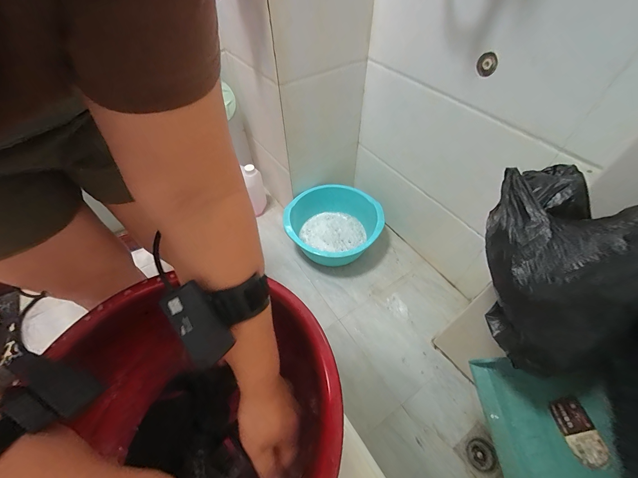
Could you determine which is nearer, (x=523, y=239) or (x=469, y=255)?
(x=523, y=239)

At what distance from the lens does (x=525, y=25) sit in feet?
1.56

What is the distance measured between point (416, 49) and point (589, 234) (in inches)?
23.46

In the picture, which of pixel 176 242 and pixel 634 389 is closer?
pixel 176 242

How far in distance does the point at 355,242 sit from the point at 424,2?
0.71 meters

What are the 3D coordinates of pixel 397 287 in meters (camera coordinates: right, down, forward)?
(0.282, 0.175, 0.983)

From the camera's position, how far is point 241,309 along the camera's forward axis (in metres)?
0.26

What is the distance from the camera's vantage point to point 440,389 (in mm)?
788

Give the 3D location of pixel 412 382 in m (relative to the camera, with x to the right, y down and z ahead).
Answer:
(0.275, 0.422, 0.804)

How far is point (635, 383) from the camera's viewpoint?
0.36m

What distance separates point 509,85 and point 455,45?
15.9cm

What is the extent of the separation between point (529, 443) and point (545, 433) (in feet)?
0.10

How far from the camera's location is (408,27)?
67.1 centimetres

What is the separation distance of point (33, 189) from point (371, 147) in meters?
0.89

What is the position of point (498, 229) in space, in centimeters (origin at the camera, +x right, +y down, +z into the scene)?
(25.8, -1.3, 39.4)

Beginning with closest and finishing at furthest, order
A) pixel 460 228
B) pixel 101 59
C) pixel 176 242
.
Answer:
1. pixel 101 59
2. pixel 176 242
3. pixel 460 228

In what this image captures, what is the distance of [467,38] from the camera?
1.861ft

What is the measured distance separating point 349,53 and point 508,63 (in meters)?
0.43

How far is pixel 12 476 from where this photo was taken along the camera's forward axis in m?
0.20

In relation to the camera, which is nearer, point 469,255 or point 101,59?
point 101,59

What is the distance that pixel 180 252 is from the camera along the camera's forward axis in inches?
9.94

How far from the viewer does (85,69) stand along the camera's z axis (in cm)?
16.7

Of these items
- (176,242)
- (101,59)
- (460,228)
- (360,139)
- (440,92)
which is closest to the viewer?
(101,59)
